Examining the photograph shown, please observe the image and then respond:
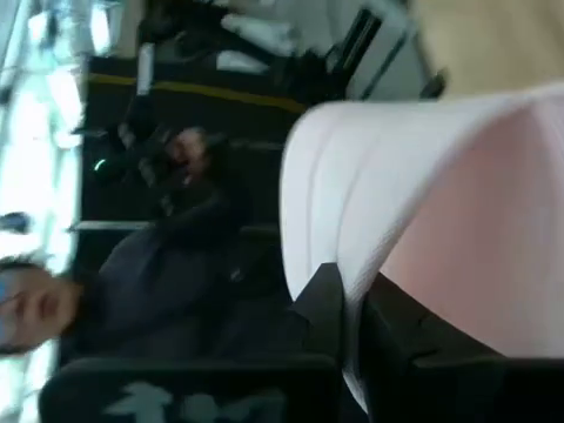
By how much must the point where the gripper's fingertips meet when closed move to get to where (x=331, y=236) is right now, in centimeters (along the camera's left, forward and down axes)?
(0.2, 0.7, -1.1)

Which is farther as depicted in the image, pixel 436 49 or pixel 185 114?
pixel 185 114

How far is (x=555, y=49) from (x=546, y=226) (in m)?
0.363

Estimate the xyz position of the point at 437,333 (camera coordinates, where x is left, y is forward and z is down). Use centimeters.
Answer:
(-2.7, 6.3, 2.1)

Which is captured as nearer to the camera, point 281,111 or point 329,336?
point 329,336

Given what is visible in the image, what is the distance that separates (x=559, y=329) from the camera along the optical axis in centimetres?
13.8

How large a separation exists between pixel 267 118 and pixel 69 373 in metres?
2.460

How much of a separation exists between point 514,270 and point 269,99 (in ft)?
7.955

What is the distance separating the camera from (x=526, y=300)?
14.5cm

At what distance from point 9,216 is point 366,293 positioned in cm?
305.3

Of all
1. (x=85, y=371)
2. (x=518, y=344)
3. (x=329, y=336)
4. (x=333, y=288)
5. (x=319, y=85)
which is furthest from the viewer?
(x=319, y=85)

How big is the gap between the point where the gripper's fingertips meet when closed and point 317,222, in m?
0.025

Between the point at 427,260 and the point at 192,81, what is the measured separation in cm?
240.2

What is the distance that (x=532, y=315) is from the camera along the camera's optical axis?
142mm

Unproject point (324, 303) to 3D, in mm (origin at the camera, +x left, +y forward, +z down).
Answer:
(-9, 76, 19)

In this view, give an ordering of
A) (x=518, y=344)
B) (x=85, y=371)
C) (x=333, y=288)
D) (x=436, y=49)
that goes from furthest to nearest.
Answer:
1. (x=436, y=49)
2. (x=518, y=344)
3. (x=333, y=288)
4. (x=85, y=371)

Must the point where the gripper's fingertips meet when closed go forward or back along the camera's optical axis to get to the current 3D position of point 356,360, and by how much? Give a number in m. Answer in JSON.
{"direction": "back", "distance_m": 0.022}

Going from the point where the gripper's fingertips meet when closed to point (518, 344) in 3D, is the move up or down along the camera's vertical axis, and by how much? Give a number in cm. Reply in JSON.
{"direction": "down", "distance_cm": 3.2}

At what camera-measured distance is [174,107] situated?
7.443 ft

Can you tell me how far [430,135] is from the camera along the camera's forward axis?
0.095 metres

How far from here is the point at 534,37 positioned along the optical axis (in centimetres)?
42.1

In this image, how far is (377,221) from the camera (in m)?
0.093

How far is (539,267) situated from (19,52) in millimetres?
3575

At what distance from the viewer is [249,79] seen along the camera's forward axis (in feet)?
8.021

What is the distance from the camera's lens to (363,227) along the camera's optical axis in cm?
9.8

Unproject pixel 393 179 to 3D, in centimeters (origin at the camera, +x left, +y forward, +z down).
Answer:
(-2.9, 9.8, -0.8)
